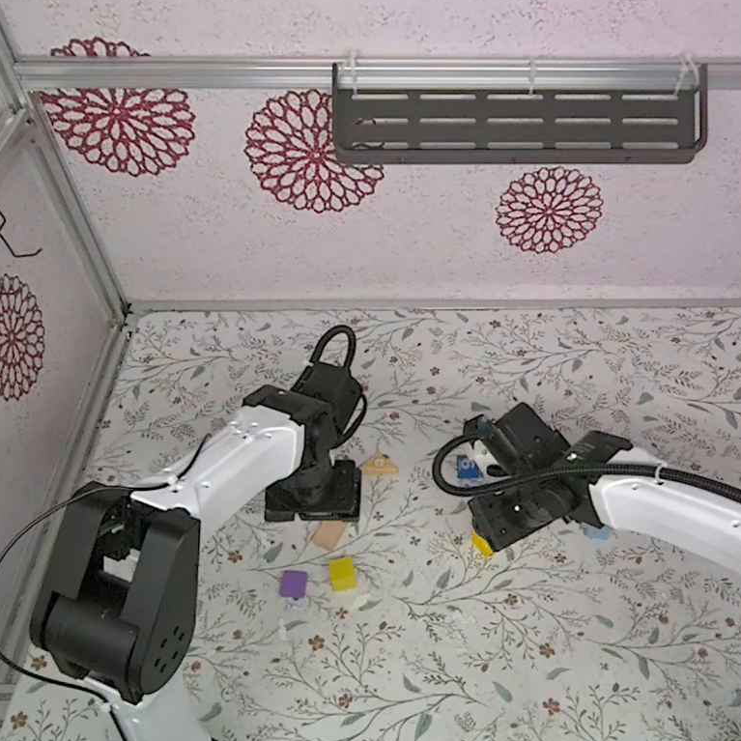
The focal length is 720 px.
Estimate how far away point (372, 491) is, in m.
1.009
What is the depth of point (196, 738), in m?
0.640
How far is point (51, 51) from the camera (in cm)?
93.6
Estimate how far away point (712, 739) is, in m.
0.808
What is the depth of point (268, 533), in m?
0.966
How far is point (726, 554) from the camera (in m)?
0.541
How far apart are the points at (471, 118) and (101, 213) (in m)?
0.606
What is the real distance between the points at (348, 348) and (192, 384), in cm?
36.8
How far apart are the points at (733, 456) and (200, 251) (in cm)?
89.7
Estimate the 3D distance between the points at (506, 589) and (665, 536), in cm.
36.5
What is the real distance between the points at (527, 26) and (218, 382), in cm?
68.1
